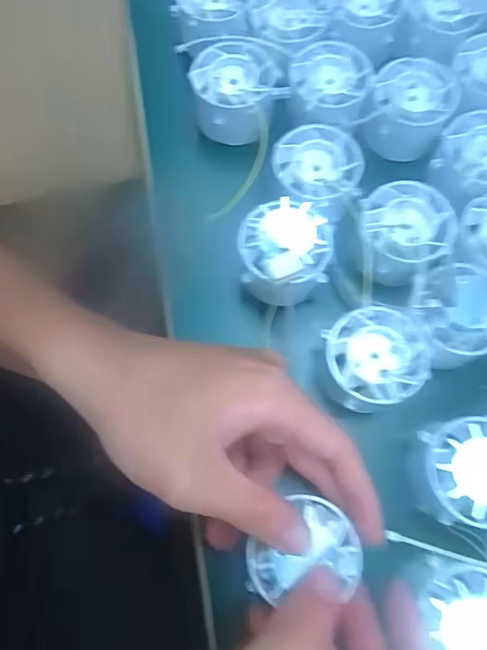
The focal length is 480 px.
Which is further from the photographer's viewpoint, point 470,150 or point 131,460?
point 470,150

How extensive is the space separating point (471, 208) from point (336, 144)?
8.2 cm

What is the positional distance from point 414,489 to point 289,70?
0.248 m

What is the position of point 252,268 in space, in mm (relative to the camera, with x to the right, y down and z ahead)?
(5, -30, 256)

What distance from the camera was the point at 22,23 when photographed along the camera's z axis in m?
0.400

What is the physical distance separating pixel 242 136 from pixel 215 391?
0.588ft

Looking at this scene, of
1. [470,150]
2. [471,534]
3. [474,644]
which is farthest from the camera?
[470,150]

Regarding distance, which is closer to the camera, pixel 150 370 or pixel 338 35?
pixel 150 370

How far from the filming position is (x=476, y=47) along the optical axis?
29.0 centimetres

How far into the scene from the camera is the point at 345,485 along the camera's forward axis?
21.0 centimetres

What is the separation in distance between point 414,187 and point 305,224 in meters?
0.069

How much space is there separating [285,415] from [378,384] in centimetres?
6.6

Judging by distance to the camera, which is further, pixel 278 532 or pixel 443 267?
pixel 443 267

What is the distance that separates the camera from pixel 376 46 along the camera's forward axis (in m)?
0.293

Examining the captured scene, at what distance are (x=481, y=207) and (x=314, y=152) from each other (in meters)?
0.096

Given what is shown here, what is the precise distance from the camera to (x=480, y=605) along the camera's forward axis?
0.669 feet

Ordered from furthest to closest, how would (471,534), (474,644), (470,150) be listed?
(470,150) > (471,534) > (474,644)

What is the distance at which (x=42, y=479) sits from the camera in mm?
364

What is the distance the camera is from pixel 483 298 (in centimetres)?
24.7

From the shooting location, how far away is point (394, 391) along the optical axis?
0.241 meters

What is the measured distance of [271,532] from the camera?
0.662 ft

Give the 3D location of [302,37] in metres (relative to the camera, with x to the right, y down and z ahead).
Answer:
(0.037, -0.176, 0.293)

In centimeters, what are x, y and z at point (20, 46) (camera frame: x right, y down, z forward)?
(-19.5, -24.5, 42.2)
